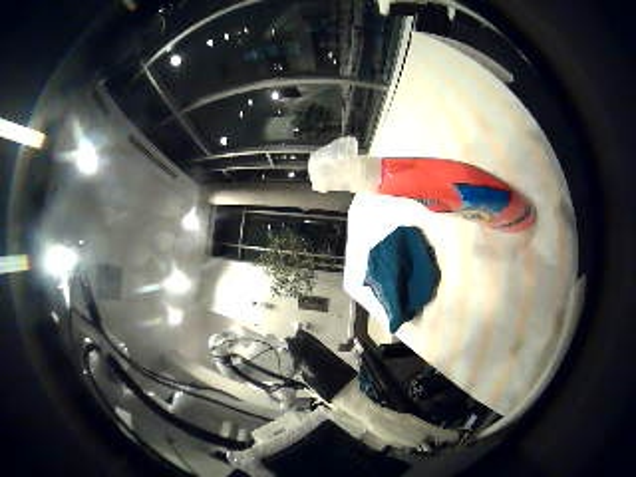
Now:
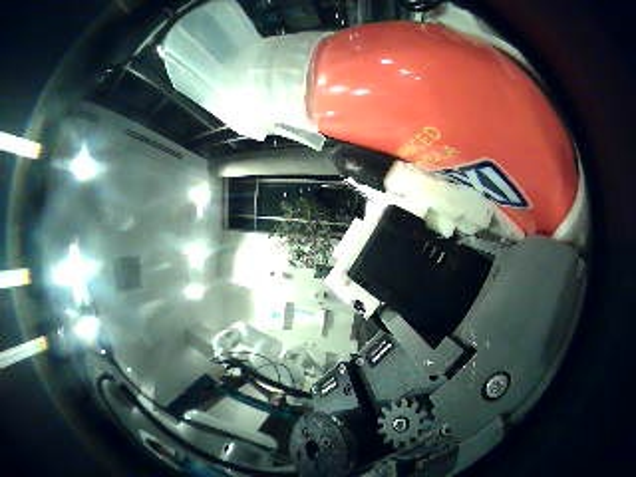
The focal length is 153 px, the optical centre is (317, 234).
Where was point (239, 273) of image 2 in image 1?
[221, 301]
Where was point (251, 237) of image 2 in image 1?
[235, 265]
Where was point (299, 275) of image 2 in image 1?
[281, 305]
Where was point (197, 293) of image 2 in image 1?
[177, 316]
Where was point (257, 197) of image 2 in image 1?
[243, 227]
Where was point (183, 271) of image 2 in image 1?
[165, 292]
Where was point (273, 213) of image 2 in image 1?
[258, 243]
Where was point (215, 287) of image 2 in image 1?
[196, 313]
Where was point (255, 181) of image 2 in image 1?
[242, 212]
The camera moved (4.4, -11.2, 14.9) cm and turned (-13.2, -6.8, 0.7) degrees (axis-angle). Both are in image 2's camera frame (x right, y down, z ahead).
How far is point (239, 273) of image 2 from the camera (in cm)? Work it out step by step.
Same point in image 1: (221, 301)
Lens distortion: too large to triangulate
Depth ≈ 380.7 cm
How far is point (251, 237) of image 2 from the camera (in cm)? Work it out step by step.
Same point in image 1: (235, 265)
Lens distortion: too large to triangulate
Depth ≈ 382.7 cm
